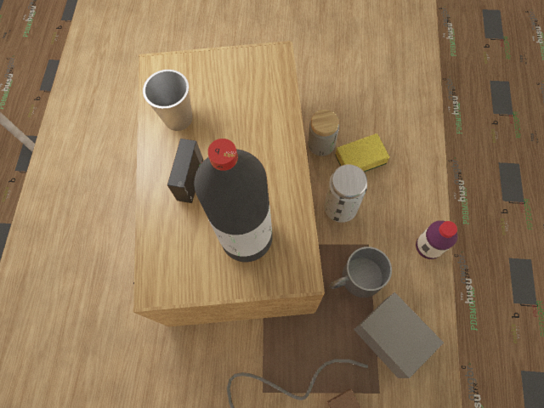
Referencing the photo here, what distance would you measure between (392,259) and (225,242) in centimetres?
46.3

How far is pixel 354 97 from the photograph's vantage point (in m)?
1.12

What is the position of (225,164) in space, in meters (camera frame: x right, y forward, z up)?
(-0.048, 0.468, 0.041)

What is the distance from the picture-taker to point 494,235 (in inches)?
64.62

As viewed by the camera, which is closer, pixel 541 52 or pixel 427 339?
pixel 427 339

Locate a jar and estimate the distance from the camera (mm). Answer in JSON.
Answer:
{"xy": [345, 193], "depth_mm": 870}

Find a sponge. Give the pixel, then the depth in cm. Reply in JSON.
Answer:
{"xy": [363, 153], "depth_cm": 103.0}

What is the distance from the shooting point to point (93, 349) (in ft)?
3.05

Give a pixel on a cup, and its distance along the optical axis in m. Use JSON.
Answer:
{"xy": [167, 94], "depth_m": 0.820}

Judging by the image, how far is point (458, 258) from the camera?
1.61m

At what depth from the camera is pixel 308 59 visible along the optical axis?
1170mm

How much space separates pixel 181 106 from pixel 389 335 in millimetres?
554

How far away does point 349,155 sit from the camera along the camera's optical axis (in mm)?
1028

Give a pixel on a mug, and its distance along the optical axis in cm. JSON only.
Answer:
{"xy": [365, 272], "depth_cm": 96.5}

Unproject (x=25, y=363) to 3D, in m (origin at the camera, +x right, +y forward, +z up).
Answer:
(-0.502, 0.923, -0.325)

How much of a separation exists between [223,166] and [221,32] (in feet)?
2.80

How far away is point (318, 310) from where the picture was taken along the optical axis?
94.3 centimetres

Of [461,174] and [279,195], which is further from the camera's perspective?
[461,174]

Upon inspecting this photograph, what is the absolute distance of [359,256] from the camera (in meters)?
0.96

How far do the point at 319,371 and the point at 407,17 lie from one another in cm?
92.6

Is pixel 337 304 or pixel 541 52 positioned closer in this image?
pixel 337 304
